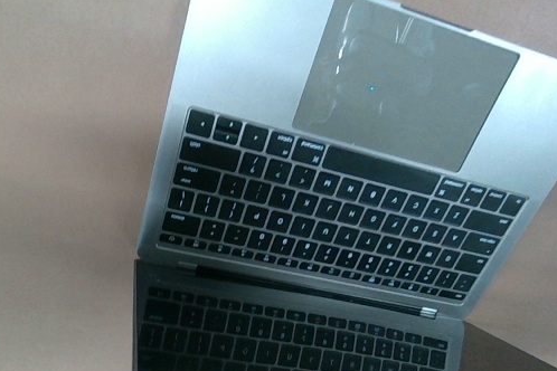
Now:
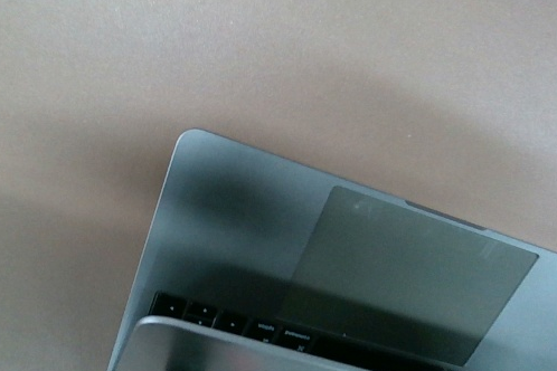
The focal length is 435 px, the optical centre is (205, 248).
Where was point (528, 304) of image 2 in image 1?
[512, 105]
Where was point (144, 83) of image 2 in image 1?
out of view
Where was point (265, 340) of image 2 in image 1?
[284, 152]
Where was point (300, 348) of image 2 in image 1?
[315, 159]
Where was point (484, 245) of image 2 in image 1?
[472, 46]
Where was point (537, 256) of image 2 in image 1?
[518, 55]
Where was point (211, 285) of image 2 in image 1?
[236, 97]
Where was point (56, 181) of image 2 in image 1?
[96, 2]
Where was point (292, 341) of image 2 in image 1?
[308, 153]
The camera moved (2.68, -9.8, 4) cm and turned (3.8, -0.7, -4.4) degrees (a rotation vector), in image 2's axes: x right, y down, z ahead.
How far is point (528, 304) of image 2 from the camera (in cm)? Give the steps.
Match in image 1: (512, 105)
Lens distortion: small
Corrected for the turn = (512, 105) rotated by (-3.8, 0.7, 4.4) degrees = (523, 159)
Parallax in y = 159 − 304 = -145 px
Pixels from centre = 159 − 248 = -89 px
Depth = (focal length × move down − pixels from centre × move ahead) ÷ parallax = (435 × (-9.8) − (-89) × 4) ÷ (-145) = (-4263 − (-356)) ÷ (-145) = -3907 ÷ (-145) = 26.9 cm
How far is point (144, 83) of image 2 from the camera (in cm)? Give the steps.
Match in image 1: out of view, so can't triangulate
Depth by eye ≈ 20.7 cm
